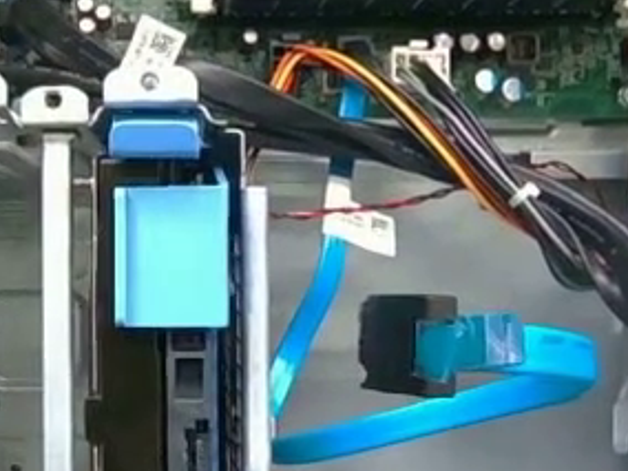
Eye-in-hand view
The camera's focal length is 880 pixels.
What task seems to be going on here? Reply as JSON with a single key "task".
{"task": "working on cabling inside a computer"}

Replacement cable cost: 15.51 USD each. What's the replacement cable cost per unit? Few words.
15.51 USD each

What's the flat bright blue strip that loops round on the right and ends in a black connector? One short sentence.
It's a flat blue cable, probably a data cable.

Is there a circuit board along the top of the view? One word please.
Yes

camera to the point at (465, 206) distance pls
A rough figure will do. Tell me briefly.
337 millimetres.

